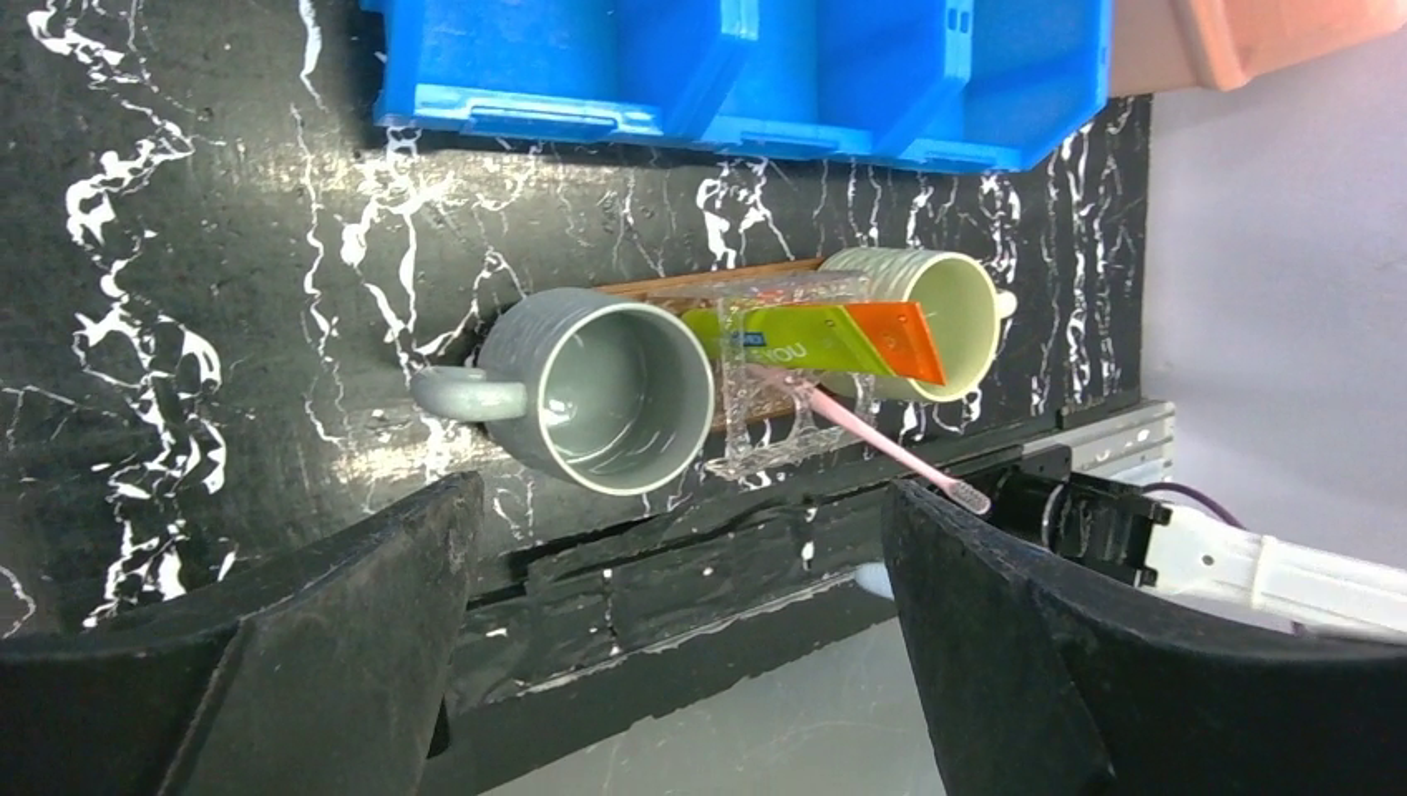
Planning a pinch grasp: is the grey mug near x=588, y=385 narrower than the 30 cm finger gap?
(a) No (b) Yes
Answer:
(b)
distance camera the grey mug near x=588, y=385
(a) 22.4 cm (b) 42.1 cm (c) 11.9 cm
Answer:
(b)
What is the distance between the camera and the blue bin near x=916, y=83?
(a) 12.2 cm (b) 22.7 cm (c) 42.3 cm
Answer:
(c)
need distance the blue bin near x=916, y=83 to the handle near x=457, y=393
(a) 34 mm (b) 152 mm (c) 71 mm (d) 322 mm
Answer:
(d)
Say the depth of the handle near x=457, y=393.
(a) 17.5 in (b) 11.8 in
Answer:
(b)
